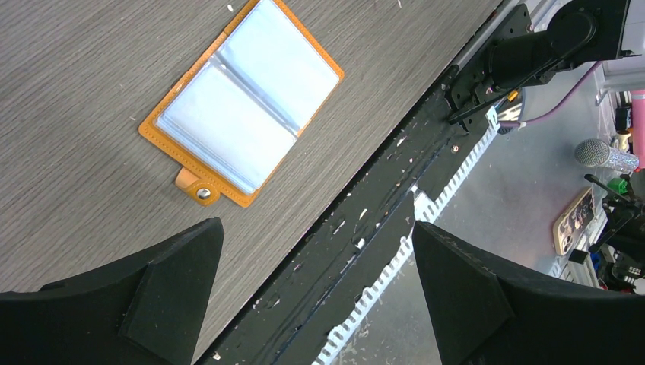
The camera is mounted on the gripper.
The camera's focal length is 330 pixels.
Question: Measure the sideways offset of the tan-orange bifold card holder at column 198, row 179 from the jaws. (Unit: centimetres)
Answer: left by 9.5 cm

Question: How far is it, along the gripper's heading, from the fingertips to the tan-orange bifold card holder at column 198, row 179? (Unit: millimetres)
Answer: 88 mm

